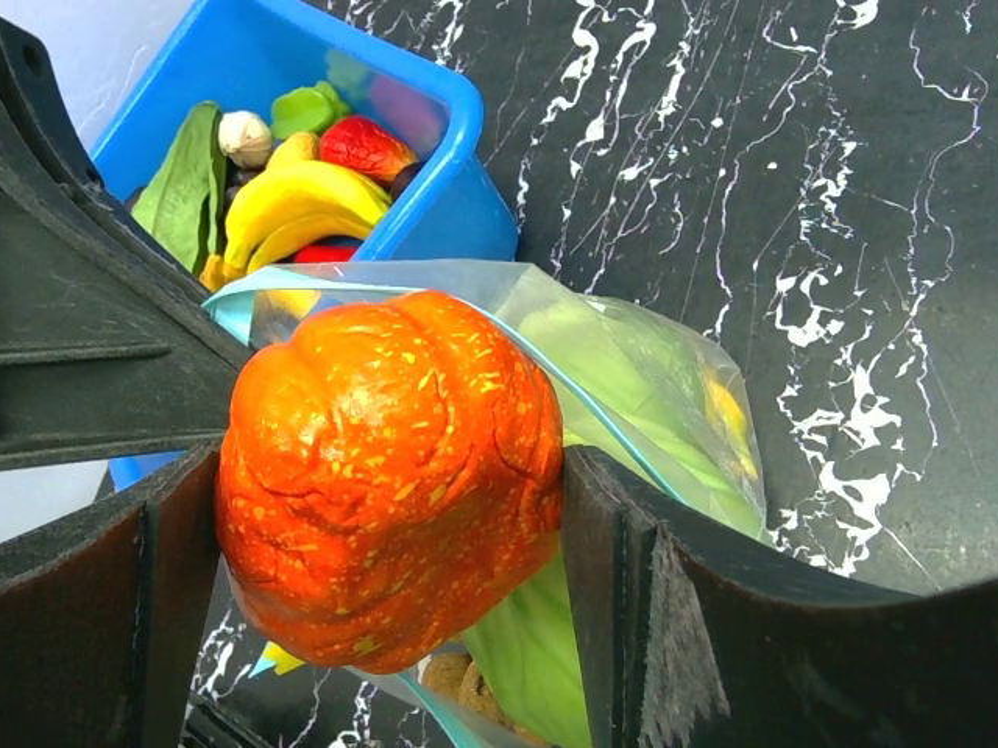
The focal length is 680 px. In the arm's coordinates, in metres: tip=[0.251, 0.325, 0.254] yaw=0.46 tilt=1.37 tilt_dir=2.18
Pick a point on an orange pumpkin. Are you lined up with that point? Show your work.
Orange pumpkin: at (390, 476)
Spot straight below the gripper: (396, 458)
Offset right in the image ≈ 0.019 m
Offset up in the image ≈ -0.014 m
Image right, in the arm's axes = (cos(yaw), sin(yaw)) = (cos(0.46), sin(0.46)) = (0.896, 0.444)
Image up, in the arm's axes = (-sin(yaw), cos(yaw)) = (-0.444, 0.896)
Move = offset right × image right + offset up × image up = 0.019 × (0.896, 0.444) + (-0.014) × (-0.444, 0.896) = (0.023, -0.004) m
New position = tip + move = (0.251, 0.325) + (0.023, -0.004) = (0.274, 0.321) m
Length of the move = √(0.023² + (-0.004)²) = 0.023 m
Lined up (within 0.02 m)? 0.023 ≥ 0.02, so no
